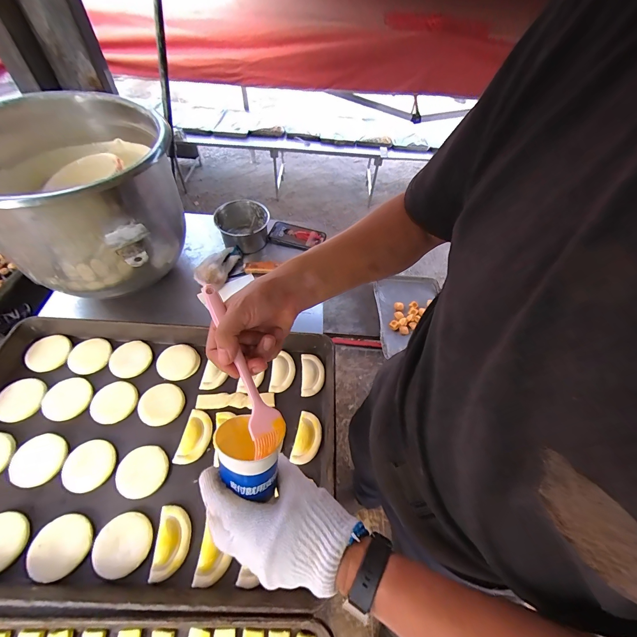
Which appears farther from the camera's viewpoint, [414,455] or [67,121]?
[67,121]

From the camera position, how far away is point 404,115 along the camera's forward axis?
116.7 cm

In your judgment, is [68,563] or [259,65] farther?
[259,65]

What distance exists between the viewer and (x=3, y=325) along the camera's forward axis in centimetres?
197.8

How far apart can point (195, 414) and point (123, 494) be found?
0.465ft

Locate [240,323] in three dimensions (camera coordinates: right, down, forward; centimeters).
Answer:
(-8.1, 0.5, 31.3)

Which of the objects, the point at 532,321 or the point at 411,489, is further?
the point at 411,489

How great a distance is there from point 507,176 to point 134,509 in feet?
1.955

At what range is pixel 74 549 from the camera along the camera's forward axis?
402 mm

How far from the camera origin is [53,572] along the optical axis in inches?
15.34

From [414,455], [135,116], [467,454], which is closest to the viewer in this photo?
[467,454]

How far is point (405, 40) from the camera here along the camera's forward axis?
1.064m

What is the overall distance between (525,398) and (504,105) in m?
0.215

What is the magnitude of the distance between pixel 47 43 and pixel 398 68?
1.018 meters

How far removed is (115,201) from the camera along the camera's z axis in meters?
0.453

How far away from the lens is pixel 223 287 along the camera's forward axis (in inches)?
27.48

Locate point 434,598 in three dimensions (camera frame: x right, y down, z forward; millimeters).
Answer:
(93, 225, 243)

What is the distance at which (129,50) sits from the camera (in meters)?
0.961

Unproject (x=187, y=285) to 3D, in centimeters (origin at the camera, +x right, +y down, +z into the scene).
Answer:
(-32.3, -8.3, 74.7)

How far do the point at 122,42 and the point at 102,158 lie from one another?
0.690 meters

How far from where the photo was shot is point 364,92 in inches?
42.95

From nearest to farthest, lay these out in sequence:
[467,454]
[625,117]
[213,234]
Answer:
[625,117], [467,454], [213,234]

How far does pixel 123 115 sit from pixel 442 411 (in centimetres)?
72.6
